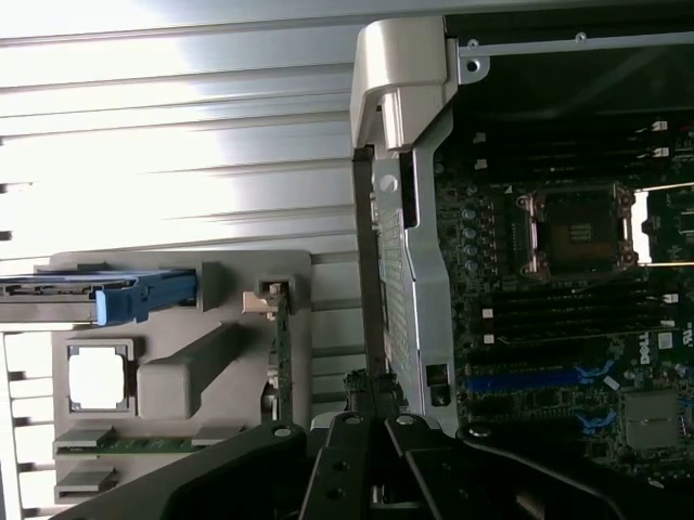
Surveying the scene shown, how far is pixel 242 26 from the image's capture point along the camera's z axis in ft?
1.158

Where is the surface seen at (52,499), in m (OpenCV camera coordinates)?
(-0.255, 0.205, 0.368)

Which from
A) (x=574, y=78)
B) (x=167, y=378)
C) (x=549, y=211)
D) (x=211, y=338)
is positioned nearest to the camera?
(x=167, y=378)

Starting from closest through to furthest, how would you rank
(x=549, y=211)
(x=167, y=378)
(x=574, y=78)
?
(x=167, y=378) → (x=574, y=78) → (x=549, y=211)

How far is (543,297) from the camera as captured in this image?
0.344 m

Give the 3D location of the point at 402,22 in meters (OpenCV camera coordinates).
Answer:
(0.026, -0.109, 0.190)

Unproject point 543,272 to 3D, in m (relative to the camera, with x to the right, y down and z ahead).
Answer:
(0.159, 0.006, 0.342)

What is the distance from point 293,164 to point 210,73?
103mm

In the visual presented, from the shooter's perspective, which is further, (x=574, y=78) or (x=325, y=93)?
(x=325, y=93)

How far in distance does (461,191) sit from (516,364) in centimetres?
14.8

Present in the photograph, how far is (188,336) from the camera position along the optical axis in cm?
35.8

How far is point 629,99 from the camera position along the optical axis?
304 mm

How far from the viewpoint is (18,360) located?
0.362 m

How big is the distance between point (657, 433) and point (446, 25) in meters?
0.359

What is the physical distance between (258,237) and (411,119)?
201mm

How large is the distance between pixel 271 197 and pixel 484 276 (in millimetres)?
187

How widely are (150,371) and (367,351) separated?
178mm

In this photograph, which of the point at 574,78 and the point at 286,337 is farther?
the point at 286,337

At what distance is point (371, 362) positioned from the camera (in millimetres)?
350

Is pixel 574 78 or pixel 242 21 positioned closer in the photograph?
pixel 574 78

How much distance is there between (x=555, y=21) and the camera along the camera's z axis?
191 millimetres

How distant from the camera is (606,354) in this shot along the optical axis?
34.8 centimetres

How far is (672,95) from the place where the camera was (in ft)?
0.996
